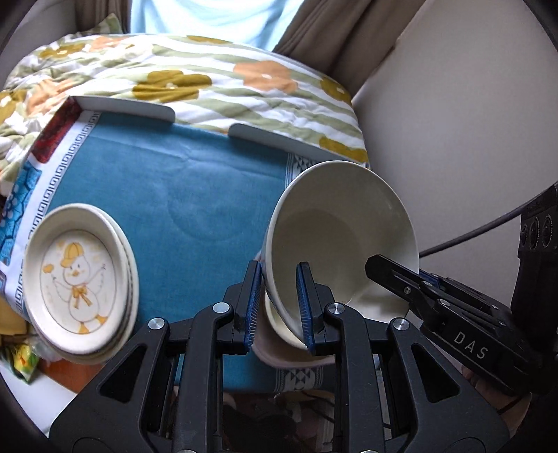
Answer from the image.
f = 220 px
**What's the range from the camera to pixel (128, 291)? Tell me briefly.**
From the lens, pixel (128, 291) is about 17.3 centimetres away.

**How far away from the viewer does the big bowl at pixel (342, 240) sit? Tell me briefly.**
The depth of the big bowl at pixel (342, 240) is 16.3 centimetres.

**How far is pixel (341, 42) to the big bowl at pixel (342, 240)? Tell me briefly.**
Between pixel (341, 42) and the big bowl at pixel (342, 240), the distance is 131.3 centimetres.

